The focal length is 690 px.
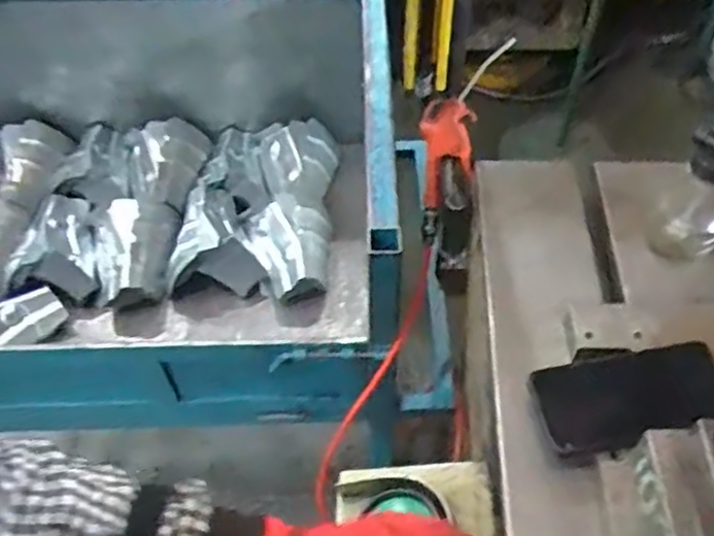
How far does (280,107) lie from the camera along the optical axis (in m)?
1.403

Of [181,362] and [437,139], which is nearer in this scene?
[437,139]

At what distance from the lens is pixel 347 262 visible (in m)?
1.270

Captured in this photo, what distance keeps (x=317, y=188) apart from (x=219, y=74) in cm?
28.9

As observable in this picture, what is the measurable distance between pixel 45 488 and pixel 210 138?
110.3cm

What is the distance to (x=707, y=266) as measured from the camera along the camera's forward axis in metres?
0.702

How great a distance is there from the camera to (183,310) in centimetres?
120.2

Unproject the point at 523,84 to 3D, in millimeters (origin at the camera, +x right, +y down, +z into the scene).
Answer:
(607, -668, 2471)

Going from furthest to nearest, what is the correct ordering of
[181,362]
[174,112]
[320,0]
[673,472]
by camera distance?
[174,112] > [320,0] > [181,362] > [673,472]

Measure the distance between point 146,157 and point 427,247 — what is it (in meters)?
0.664

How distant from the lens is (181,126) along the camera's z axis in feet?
4.567

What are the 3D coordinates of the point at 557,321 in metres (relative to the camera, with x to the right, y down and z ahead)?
(0.197, 0.052, 0.666)

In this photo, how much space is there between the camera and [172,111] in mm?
1385

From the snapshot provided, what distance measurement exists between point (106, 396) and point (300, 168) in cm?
58.2

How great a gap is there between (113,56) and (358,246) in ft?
1.867

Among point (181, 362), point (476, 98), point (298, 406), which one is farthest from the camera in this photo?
point (476, 98)

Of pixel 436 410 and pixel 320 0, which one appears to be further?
pixel 320 0

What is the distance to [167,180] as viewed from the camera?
130.7cm

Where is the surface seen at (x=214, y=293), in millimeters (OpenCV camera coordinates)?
(-246, 44, 1203)

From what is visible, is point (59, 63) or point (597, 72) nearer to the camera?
point (59, 63)

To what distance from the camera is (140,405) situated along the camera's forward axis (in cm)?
104.1

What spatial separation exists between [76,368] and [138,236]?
1.117ft

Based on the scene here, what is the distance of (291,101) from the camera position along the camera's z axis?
4.552ft
